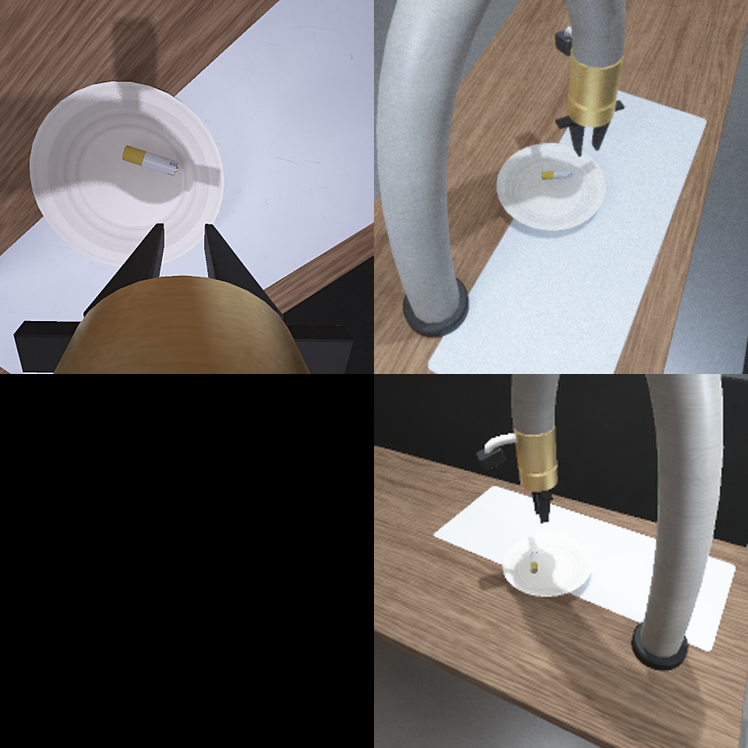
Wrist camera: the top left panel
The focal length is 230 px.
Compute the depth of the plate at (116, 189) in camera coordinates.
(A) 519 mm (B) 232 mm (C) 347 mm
B
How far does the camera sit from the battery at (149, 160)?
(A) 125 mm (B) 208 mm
B
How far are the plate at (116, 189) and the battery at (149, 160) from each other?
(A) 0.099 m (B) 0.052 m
B
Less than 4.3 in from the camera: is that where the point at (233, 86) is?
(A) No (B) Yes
A
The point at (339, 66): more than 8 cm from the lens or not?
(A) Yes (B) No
A
